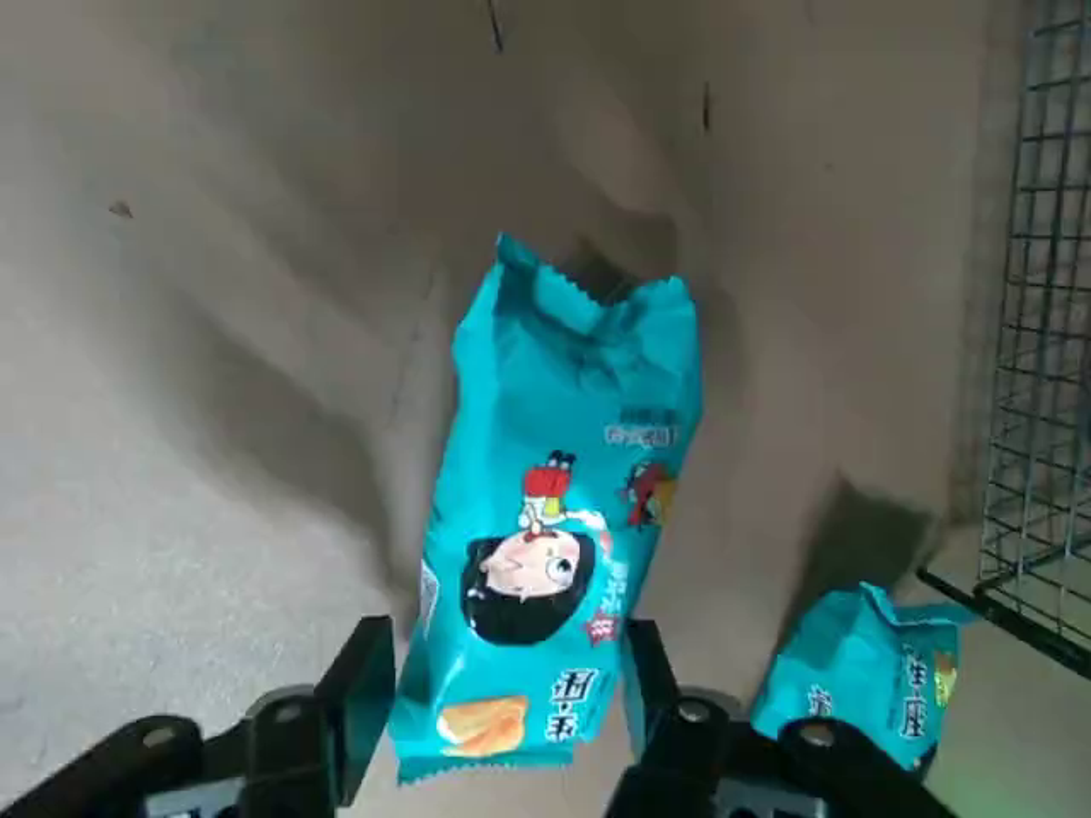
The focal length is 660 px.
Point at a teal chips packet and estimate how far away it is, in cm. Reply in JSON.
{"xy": [563, 520], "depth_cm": 13.3}
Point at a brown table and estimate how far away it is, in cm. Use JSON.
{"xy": [203, 343], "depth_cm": 13.9}
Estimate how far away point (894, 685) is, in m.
0.186
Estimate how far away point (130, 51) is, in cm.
12.1
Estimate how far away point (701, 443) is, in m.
0.189
